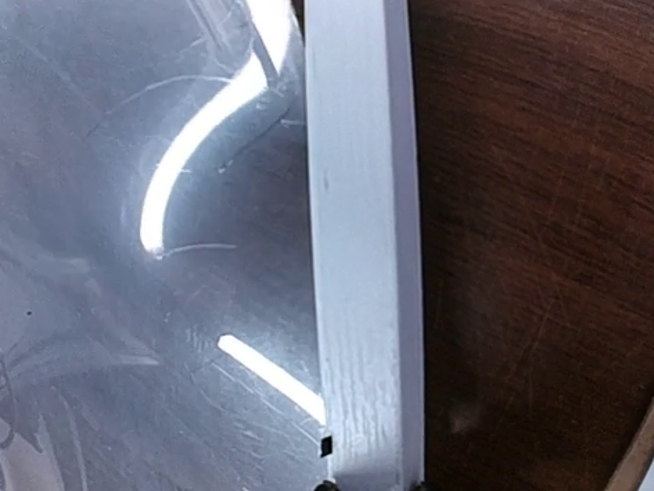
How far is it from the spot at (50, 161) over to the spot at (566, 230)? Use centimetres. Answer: 17.0 centimetres
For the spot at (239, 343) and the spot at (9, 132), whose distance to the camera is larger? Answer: the spot at (9, 132)
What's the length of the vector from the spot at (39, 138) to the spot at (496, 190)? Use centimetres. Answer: 16.8 centimetres
